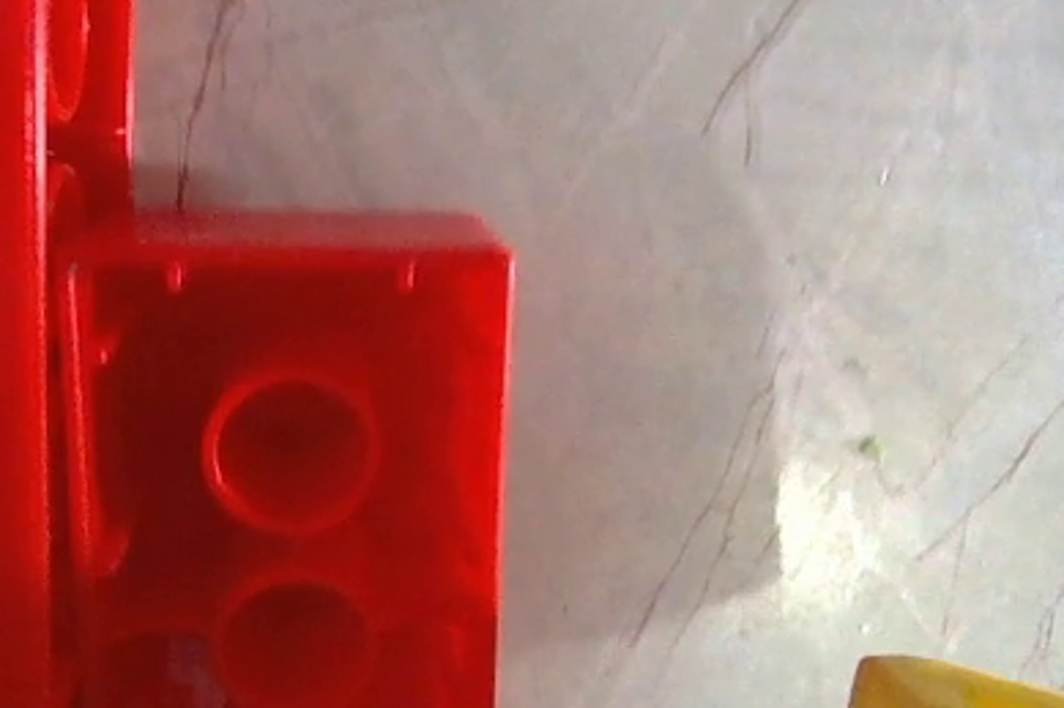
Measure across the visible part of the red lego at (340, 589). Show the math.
Real size ≈ 3.0 cm
Opposite edges: (80, 589), (499, 589)
Size in the image = 499 − 80 = 419 px
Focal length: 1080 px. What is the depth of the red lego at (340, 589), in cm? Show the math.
Depth = focal length × real size / size in the image = 1080 × 3.0 / 419 = 7.7 cm
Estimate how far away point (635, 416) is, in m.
0.106
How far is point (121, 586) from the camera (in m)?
0.078
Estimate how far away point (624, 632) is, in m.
0.111
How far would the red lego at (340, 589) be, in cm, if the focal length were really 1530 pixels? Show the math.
Depth = focal length × real size / size in the image = 1530 × 3.0 / 419 = 11.0 cm
